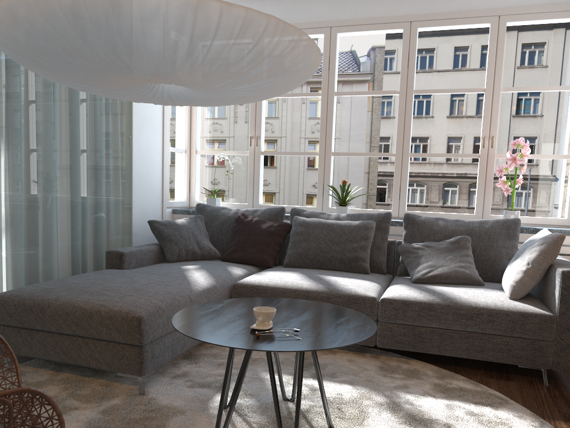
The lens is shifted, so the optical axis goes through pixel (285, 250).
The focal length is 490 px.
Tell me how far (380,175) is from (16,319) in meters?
58.7

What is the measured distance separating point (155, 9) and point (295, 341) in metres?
1.22

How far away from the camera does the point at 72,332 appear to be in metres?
2.43

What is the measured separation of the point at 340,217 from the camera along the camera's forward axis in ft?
12.8

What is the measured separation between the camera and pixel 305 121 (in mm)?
61128

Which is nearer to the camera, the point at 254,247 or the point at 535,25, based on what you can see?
the point at 254,247

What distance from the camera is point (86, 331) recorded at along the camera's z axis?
2.40m

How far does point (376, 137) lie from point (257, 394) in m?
58.2

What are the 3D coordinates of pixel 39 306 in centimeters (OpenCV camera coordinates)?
(-124, 28, 249)

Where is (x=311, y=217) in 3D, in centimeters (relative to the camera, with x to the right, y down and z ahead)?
(21, -27, 395)

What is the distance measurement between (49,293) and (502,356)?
248cm

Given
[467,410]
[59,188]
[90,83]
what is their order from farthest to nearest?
[59,188]
[467,410]
[90,83]

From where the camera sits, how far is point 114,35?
5.63 ft

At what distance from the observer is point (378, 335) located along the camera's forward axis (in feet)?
9.71

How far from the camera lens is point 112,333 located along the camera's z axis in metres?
2.35

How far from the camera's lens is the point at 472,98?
53471 millimetres

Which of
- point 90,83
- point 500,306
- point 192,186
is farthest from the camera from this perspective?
point 192,186

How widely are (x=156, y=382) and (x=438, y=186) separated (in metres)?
57.0

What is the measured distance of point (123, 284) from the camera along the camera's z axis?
2825mm

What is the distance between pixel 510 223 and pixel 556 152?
5363cm

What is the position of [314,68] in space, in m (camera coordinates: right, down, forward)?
(0.13, -0.84, 2.27)

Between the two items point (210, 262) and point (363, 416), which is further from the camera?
point (210, 262)

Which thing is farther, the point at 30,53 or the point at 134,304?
the point at 134,304
